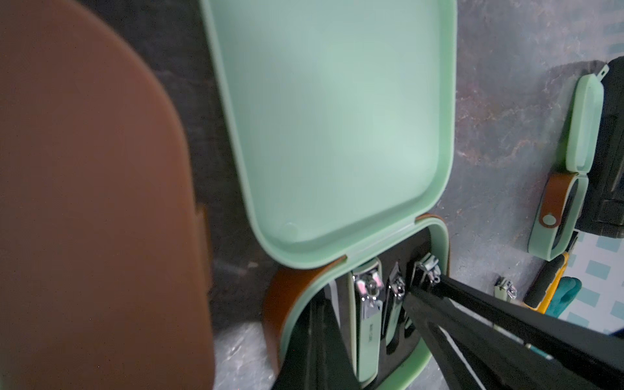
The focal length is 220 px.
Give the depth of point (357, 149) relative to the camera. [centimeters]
approx. 9.2 centimeters
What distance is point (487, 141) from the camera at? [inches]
approx. 6.6 inches
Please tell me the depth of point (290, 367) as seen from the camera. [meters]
approx. 0.061 meters
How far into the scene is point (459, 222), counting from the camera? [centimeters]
approx. 17.1 centimeters
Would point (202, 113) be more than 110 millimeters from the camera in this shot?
no
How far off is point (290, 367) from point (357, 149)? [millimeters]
approx. 74 millimeters
